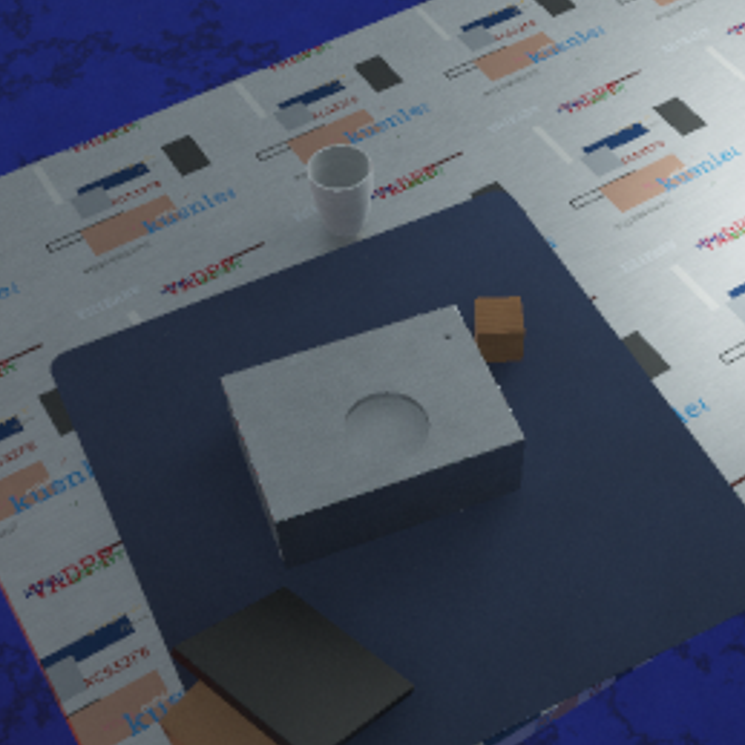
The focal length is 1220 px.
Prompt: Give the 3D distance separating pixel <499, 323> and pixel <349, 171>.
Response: 184 millimetres.

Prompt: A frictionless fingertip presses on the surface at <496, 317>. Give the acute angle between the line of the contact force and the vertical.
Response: 1°.

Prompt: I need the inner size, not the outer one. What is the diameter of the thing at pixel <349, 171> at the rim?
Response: 44 millimetres.

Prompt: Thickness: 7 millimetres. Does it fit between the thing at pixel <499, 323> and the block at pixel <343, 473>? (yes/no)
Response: Yes.

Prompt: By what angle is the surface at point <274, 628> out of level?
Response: 32°.

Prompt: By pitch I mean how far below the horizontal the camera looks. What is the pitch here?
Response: 53°.

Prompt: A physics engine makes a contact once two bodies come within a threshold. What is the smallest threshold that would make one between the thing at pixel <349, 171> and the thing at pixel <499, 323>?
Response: 120 millimetres.

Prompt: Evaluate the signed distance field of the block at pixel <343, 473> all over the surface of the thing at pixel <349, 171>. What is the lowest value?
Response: 131 millimetres.

